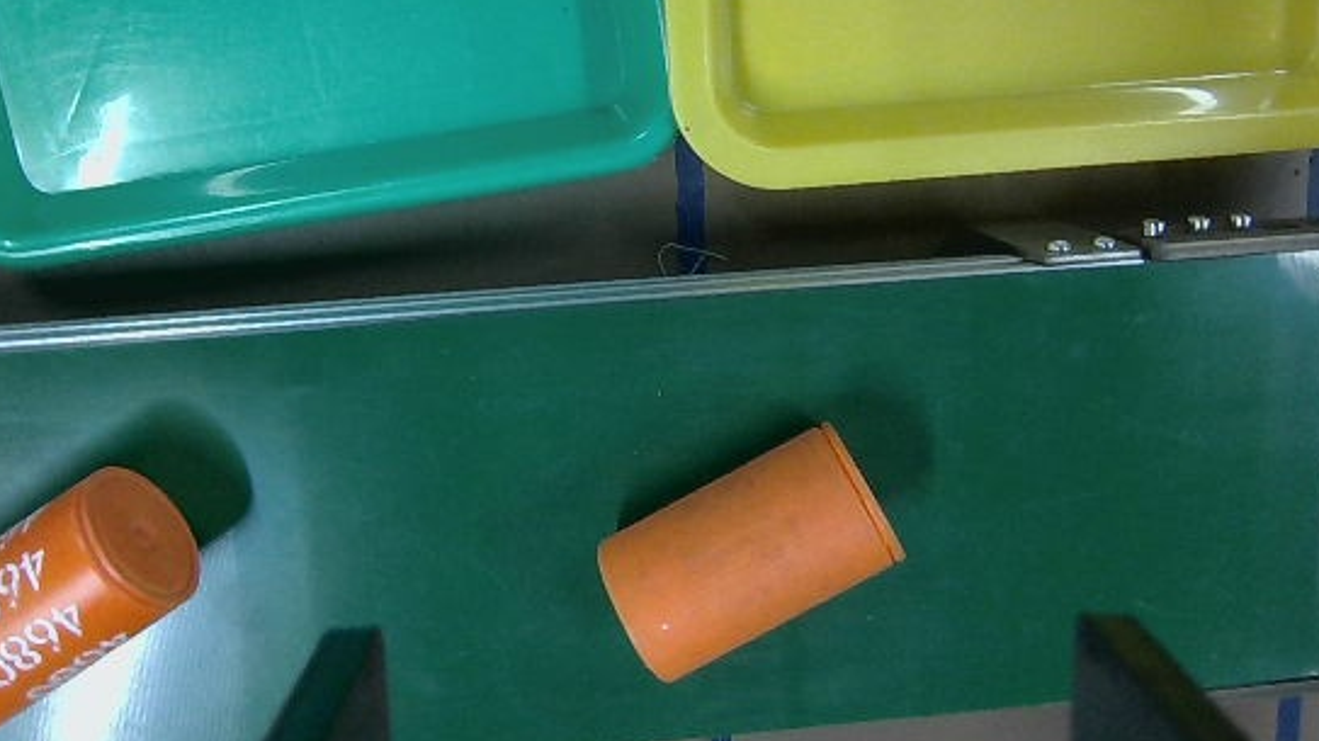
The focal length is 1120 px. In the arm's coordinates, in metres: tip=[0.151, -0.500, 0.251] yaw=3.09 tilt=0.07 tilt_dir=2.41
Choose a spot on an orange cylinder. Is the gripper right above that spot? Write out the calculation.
Orange cylinder: pixel (103, 562)
Where the gripper would land: (647, 350)
Offset right in the picture ~ -0.155 m
Offset up in the picture ~ -0.049 m
Picture right, in the arm's axes = (cos(yaw), sin(yaw)) = (cos(3.09), sin(3.09)) = (-0.999, 0.052)
Picture up, in the arm's axes = (-sin(yaw), cos(yaw)) = (-0.052, -0.999)
Move = offset right * picture right + offset up * picture up = -0.155 * (-0.999, 0.052) + (-0.049) * (-0.052, -0.999) = (0.157, 0.041) m
Target = tip + move = (0.151, -0.500) + (0.157, 0.041) = (0.308, -0.459) m
Length of the move = sqrt(0.157**2 + 0.041**2) = 0.162 m
Lined up (within 0.02 m)? 0.162 >= 0.02, so no
